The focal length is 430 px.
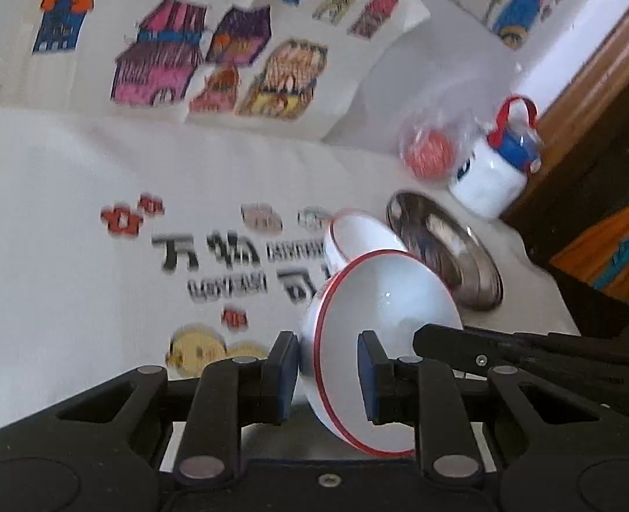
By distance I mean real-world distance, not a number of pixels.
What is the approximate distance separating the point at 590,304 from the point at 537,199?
0.670 m

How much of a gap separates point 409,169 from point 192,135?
1.083 ft

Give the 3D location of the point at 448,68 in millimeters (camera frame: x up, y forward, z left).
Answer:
(255, 535, -183)

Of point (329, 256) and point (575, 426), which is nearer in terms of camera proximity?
point (575, 426)

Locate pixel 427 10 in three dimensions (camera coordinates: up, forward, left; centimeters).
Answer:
(26.2, 40.1, -12.0)

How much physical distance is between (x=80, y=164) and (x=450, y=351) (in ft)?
0.951

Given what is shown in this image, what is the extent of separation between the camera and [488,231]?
628 millimetres

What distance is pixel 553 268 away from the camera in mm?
979

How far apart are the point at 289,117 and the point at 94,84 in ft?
0.732

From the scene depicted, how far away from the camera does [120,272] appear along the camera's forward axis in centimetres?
26.3

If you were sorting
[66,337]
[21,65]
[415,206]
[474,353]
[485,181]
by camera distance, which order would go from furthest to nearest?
[485,181] → [415,206] → [21,65] → [66,337] → [474,353]

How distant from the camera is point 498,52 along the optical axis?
0.554 metres

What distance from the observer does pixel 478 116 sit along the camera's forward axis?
1.954 feet

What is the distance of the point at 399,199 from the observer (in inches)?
18.35

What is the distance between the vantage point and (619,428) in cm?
6.0

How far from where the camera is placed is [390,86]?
0.514m

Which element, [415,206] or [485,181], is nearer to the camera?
[415,206]

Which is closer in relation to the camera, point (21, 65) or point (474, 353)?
point (474, 353)

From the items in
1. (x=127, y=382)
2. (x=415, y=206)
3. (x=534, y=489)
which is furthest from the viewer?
(x=415, y=206)

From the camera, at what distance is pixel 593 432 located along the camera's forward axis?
6.1 centimetres

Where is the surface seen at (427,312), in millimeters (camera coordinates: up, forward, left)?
(-26, 197, -52)

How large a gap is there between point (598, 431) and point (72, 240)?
289 mm

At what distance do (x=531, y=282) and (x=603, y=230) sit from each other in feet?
1.595
